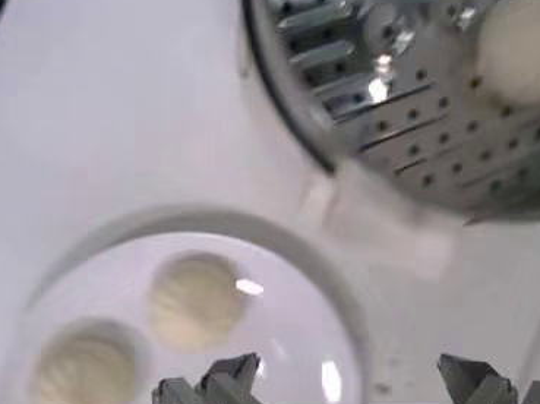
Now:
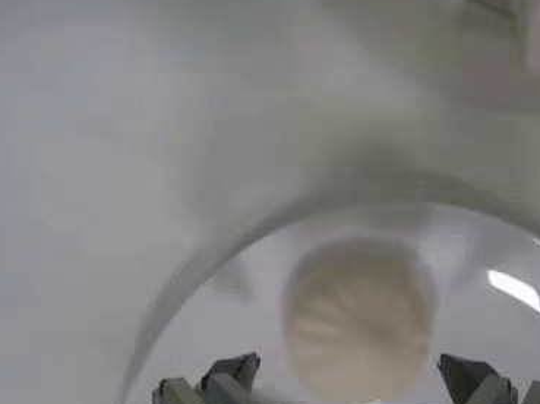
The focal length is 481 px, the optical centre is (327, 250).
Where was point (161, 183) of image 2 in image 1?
[94, 175]
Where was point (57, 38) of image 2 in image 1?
[52, 54]
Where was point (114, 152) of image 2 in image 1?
[68, 144]
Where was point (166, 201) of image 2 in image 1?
[94, 187]
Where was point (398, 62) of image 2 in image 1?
[275, 150]
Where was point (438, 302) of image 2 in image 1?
[246, 305]
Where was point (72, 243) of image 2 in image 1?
[20, 194]
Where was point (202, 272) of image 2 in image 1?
[103, 241]
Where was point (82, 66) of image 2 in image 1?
[64, 79]
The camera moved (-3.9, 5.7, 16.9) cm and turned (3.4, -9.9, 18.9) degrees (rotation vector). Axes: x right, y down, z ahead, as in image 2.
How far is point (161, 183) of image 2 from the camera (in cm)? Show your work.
In image 1: (94, 175)
Lens distortion: small
Corrected for the turn = (94, 175) rotated by (-3.4, 9.9, -18.9) degrees = (183, 268)
Disparity in y = 268 - 183 = 85 px
Pixels from centre = 268 - 250 = 18 px
Depth = (focal length * move down - pixels from centre * move ahead) / disparity = (481 * 5.7 - 18 * 16.9) / 85 = (2741.7 - 304.2) / 85 = 2437.5 / 85 = 28.7 cm
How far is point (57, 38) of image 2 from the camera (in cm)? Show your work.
In image 1: (52, 54)
Lens distortion: small
Corrected for the turn = (52, 54) rotated by (-3.4, 9.9, -18.9) degrees = (117, 177)
Disparity in y = 177 - 38 = 139 px
Pixels from centre = 177 - 250 = -73 px
Depth = (focal length * move down - pixels from centre * move ahead) / disparity = (481 * 5.7 - (-73) * 16.9) / 139 = (2741.7 - (-1233.7)) / 139 = 3975.4 / 139 = 28.6 cm
